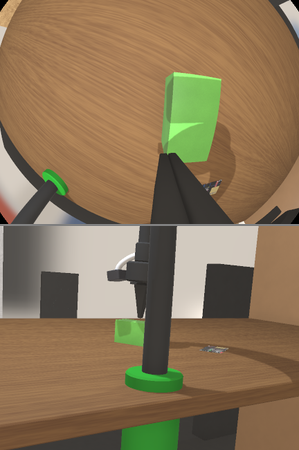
In this image, the depth of the block at pixel (189, 116) is roughly 97 mm.
The distance from the block at pixel (189, 116) to the surface at (230, 140) is 137 mm.
Depth comparison of the surface at (111, 108) and the surface at (245, 185): the farther is the surface at (245, 185).
In the comparison between the surface at (78, 161) and the surface at (140, 22), the closer to the camera is the surface at (140, 22).
The surface at (230, 140) lies at roughly 162 mm from the camera.
A straight line from the surface at (76, 22) to the surface at (245, 185) would be 563 mm long.
As the crow flies, the surface at (103, 70) to the surface at (111, 108) is 57 mm.
In this image, the depth of the surface at (76, 22) is roughly 122 mm.
